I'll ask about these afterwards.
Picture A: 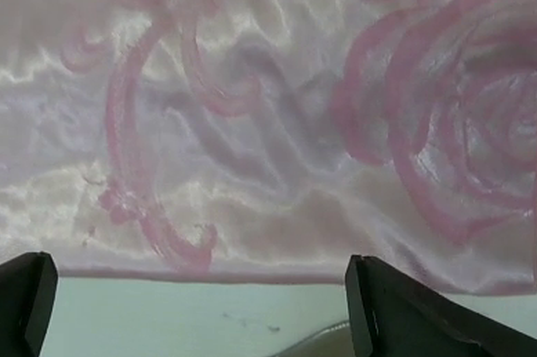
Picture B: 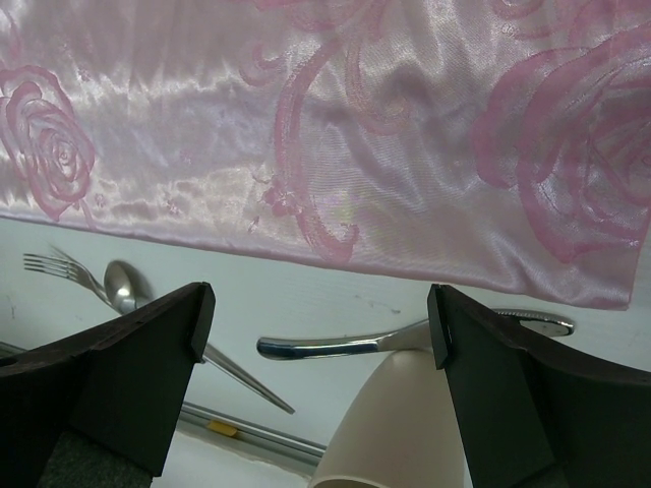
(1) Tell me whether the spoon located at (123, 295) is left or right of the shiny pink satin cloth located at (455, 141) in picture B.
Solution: left
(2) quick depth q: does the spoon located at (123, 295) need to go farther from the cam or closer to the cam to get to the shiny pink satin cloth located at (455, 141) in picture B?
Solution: closer
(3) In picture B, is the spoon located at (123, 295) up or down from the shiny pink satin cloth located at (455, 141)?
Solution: down
